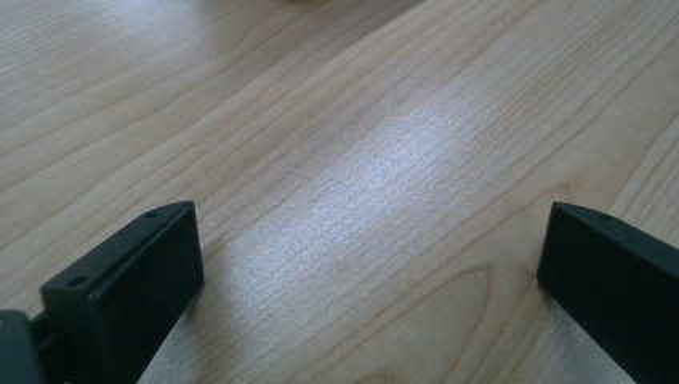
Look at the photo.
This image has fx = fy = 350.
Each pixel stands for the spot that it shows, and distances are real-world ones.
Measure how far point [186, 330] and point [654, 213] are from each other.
13.9 centimeters

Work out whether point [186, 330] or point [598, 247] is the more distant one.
point [186, 330]

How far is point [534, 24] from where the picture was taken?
14.2 centimeters

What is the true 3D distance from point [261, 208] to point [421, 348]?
5.9 centimeters

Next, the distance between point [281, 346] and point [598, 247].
7.5 centimeters

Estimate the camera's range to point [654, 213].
10.4 centimeters

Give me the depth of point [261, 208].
10.5 centimeters

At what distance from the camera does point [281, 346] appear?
8.8 centimeters

